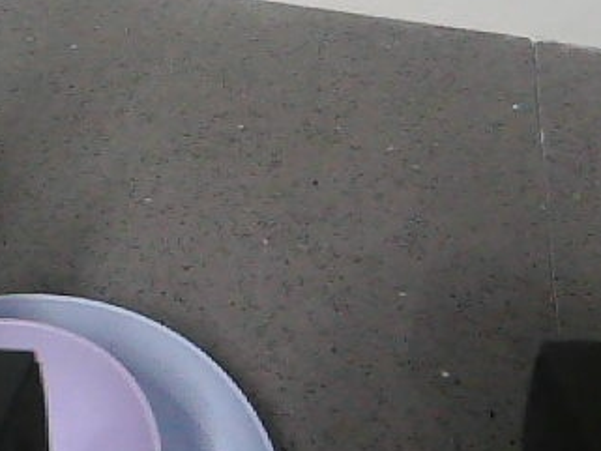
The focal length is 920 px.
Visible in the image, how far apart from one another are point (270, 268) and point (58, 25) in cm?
24.8

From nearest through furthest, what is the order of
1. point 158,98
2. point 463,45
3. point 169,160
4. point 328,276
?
point 328,276 < point 169,160 < point 158,98 < point 463,45

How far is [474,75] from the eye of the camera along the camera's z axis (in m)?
0.595

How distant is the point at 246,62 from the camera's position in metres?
0.587

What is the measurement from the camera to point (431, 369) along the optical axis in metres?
0.434

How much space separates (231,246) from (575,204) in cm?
19.5

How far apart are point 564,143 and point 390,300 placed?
171 mm

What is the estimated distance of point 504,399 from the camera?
0.426 m

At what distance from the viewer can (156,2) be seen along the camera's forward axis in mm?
627

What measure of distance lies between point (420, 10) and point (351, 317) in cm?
26.7

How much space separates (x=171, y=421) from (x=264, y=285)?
97mm

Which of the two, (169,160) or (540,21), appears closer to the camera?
(169,160)

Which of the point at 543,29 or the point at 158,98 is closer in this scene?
the point at 158,98

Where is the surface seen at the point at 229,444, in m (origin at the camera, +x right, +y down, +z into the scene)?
(-0.028, 0.087, 0.375)

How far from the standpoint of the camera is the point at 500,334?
45.2 cm

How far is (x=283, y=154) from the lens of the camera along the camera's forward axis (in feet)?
1.737

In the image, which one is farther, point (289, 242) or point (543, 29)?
point (543, 29)

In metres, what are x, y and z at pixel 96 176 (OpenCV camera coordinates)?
(-0.112, -0.027, 0.505)

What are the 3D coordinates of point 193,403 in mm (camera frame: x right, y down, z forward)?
(-44, 73, 386)

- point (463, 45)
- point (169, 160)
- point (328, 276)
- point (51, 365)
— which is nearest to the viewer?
point (51, 365)

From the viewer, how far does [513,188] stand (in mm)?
525

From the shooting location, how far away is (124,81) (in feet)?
1.854

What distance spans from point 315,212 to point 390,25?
19.3 centimetres
